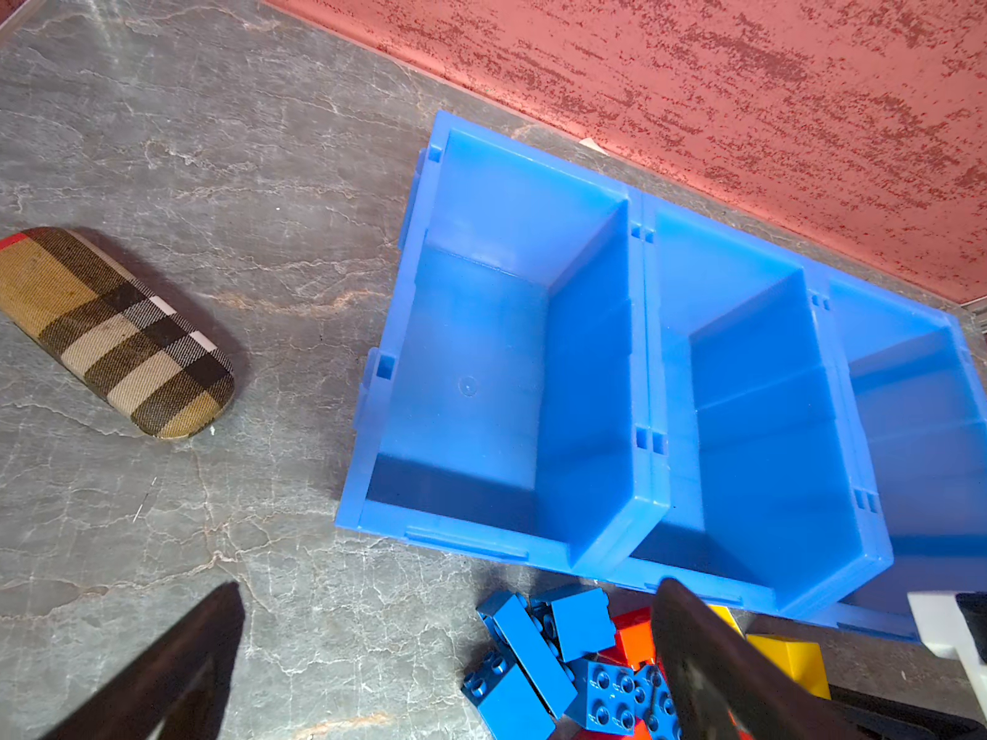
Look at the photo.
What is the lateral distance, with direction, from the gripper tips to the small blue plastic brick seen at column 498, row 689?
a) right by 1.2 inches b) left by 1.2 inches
a
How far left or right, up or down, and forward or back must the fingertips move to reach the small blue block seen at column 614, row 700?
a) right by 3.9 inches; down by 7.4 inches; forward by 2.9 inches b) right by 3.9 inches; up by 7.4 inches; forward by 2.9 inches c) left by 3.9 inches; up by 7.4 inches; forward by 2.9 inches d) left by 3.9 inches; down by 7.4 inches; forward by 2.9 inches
a
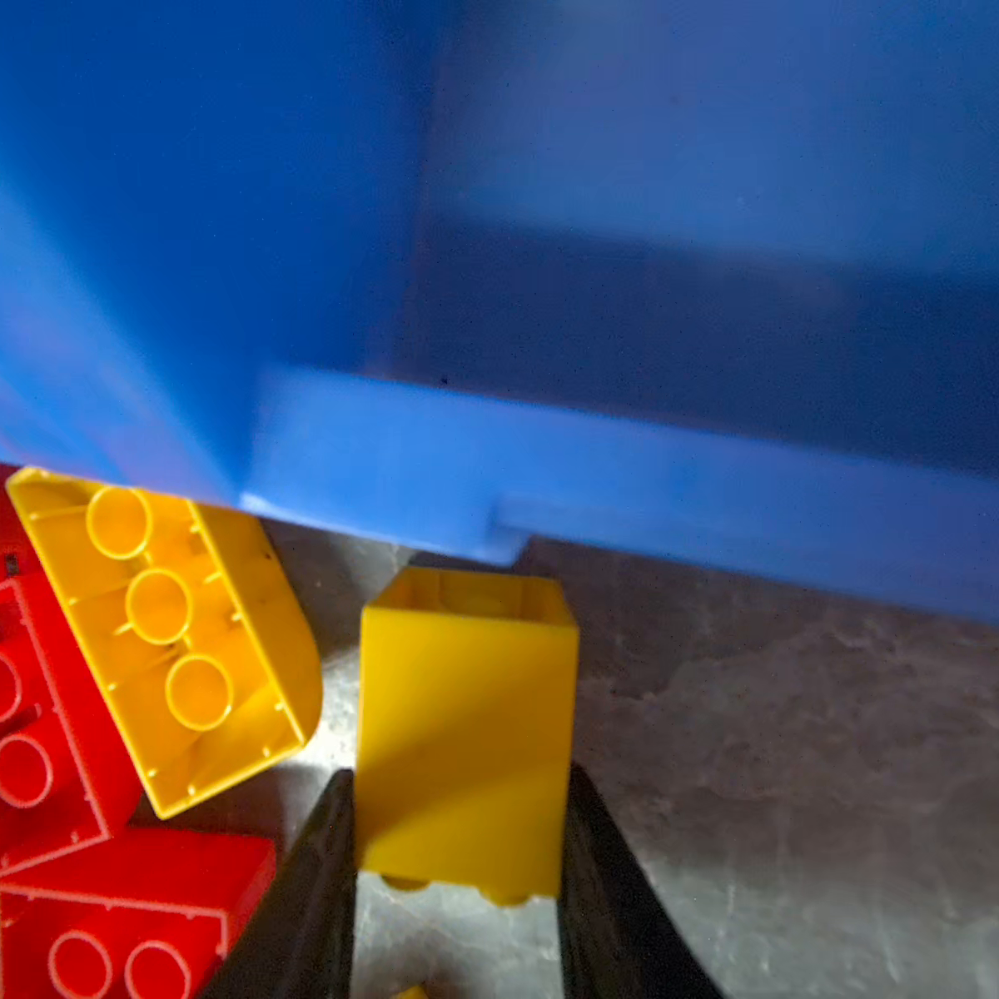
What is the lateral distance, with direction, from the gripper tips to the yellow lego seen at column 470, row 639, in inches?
Right by 0.1 inches
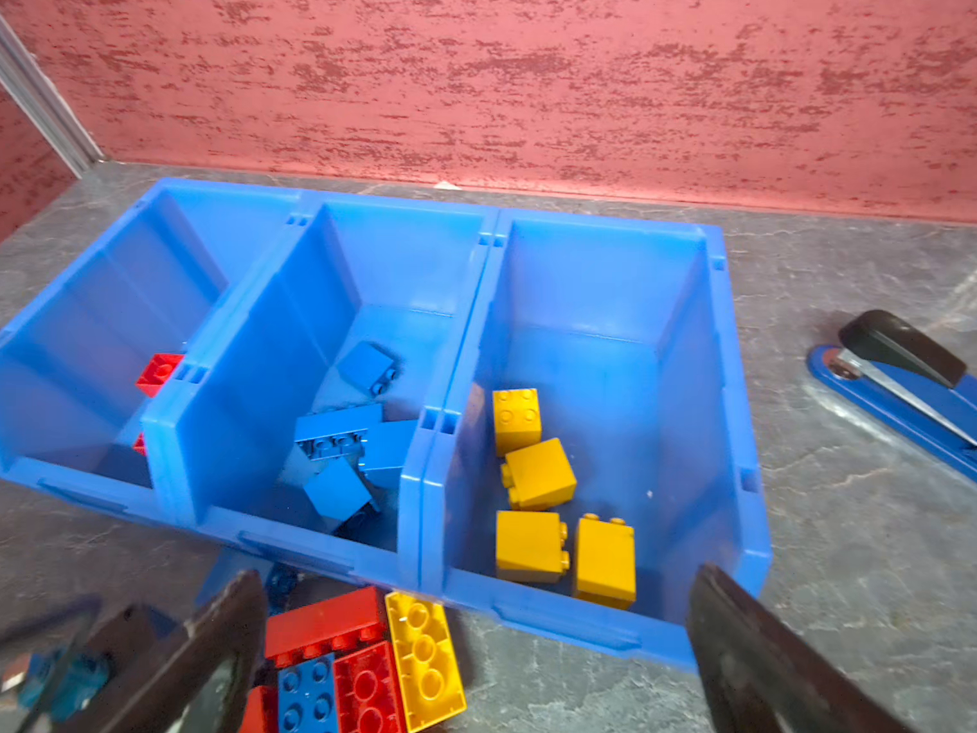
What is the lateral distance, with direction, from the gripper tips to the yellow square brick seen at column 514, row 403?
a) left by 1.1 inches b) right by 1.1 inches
b
